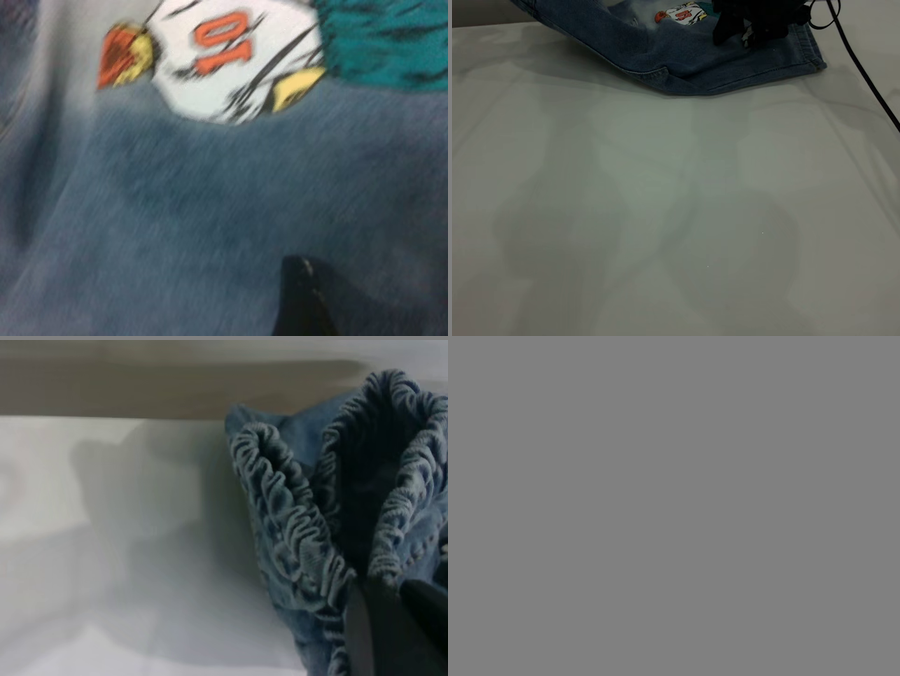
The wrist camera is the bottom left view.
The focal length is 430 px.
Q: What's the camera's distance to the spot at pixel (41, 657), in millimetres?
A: It's 222 mm away.
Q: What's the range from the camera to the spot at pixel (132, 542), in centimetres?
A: Maybe 25.8 cm.
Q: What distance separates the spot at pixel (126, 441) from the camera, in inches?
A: Maybe 10.3 in.
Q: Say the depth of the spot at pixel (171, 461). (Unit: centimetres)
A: The spot at pixel (171, 461) sits about 28.1 cm away.
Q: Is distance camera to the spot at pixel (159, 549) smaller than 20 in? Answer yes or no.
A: yes
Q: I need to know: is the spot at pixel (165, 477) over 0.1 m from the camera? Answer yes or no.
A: yes
